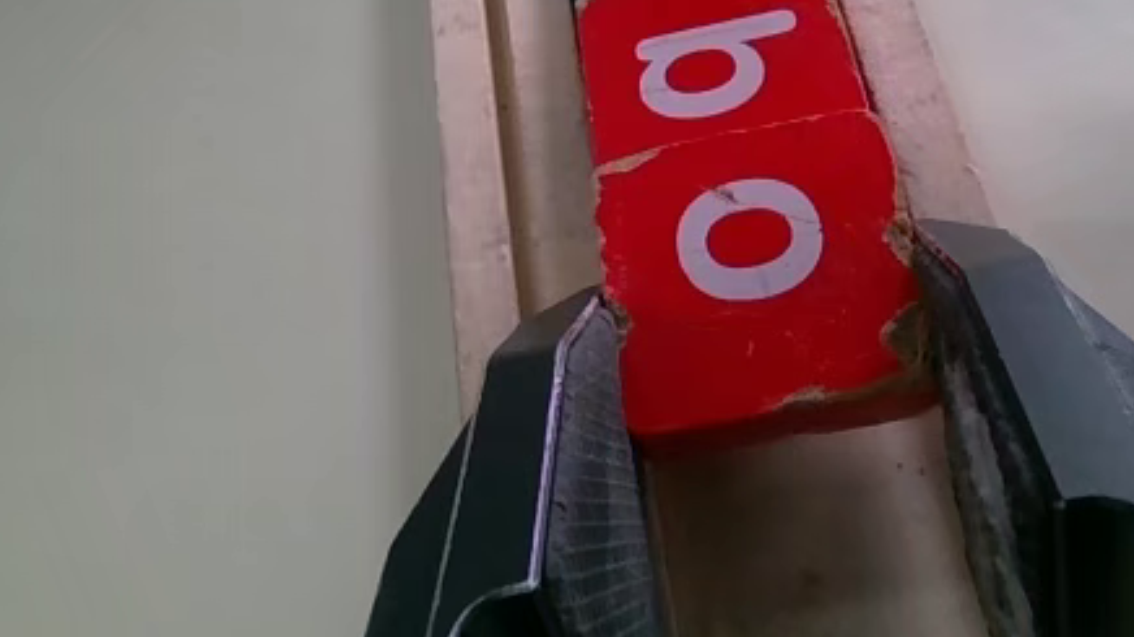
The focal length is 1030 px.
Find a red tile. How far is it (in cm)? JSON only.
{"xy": [755, 271], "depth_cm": 9.9}
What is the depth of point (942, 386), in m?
0.090
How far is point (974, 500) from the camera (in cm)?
7.9
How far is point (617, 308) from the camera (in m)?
0.100
